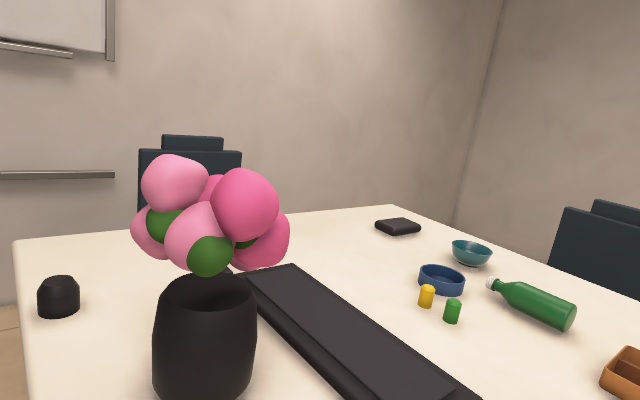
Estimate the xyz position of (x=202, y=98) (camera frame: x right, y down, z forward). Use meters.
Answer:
(-0.616, -0.532, 2.077)

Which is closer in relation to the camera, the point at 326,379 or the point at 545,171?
the point at 326,379

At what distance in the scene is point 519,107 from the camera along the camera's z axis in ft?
11.171

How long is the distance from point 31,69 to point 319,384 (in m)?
1.770

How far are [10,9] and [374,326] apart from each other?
1.724m

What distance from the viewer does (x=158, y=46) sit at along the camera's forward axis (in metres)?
1.876

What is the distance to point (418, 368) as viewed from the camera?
0.565m

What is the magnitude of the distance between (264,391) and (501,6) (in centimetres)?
390.7

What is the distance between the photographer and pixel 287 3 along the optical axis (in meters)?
2.219

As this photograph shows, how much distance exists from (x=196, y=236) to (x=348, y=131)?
2474 mm

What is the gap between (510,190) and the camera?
11.500ft

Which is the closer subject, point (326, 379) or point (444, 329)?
point (326, 379)

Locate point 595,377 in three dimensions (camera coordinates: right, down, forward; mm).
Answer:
(448, 288, 644)

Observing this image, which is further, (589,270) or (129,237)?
(589,270)

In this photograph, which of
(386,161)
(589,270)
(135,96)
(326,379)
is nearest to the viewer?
(326,379)

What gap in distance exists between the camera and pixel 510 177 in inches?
137.74

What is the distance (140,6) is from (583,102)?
3092 millimetres

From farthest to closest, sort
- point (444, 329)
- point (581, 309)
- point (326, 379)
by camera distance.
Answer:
point (581, 309) → point (444, 329) → point (326, 379)

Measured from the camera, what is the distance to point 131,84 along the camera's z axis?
72.92 inches

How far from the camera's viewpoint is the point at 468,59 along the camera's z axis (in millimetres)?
3396

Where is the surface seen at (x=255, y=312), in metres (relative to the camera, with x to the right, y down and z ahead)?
(-0.079, 0.138, 0.487)

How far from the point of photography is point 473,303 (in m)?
0.837

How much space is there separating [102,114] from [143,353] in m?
1.589
